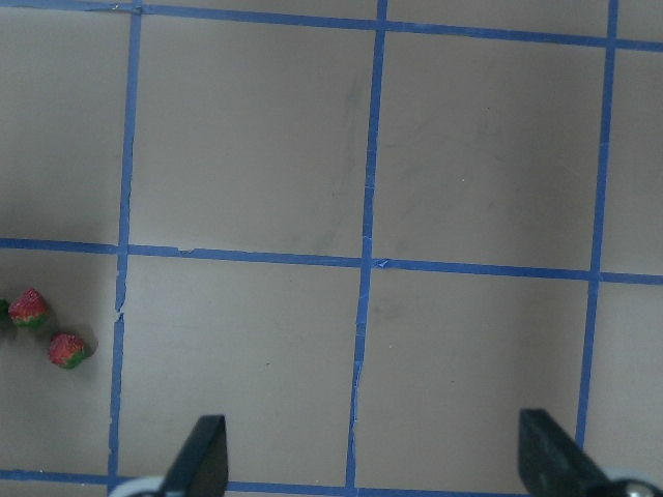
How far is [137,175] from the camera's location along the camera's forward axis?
1.560ft

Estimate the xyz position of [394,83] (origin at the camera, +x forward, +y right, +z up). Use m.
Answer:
(0.478, 0.061, 0.166)

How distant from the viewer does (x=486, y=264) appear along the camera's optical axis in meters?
0.489

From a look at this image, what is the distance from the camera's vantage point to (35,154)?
0.472m

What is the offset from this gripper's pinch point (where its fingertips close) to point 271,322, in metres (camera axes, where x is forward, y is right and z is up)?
(0.326, -0.074, -0.015)

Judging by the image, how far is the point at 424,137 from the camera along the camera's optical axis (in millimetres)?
481

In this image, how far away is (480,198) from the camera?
19.12 inches

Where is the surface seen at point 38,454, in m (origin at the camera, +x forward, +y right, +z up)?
(0.486, -0.299, -0.207)

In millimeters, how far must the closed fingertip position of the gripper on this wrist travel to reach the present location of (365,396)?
345

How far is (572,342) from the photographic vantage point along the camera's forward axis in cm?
49.5

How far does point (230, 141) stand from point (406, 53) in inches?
7.68

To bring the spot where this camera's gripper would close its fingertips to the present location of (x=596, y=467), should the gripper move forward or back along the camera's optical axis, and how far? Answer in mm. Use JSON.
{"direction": "back", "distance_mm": 48}

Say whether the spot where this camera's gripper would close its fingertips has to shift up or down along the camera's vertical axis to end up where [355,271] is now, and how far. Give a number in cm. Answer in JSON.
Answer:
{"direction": "up", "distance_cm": 3.6}

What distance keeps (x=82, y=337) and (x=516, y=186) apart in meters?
0.462

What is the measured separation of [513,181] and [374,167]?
5.56 inches

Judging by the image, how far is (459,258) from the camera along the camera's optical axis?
1.601 feet

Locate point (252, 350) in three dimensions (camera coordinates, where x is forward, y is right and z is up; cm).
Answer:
(48.7, -8.2, -10.2)

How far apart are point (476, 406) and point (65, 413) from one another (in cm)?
41.8

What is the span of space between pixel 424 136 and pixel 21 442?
512mm

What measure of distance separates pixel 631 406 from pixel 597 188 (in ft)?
0.754

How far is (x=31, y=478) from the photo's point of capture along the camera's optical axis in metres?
0.487

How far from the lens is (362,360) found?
49.0cm
